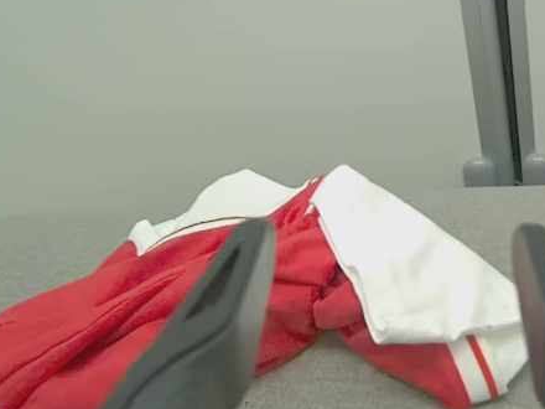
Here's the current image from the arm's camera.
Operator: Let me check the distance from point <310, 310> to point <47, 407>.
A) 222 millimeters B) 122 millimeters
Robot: B
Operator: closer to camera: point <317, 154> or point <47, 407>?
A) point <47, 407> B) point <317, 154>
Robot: A
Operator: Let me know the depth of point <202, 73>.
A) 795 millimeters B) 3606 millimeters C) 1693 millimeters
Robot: A
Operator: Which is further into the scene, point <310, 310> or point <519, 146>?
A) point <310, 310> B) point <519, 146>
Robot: B
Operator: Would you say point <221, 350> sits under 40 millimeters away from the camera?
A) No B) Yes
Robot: A
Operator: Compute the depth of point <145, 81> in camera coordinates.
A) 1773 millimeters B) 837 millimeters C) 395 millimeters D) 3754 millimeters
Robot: B
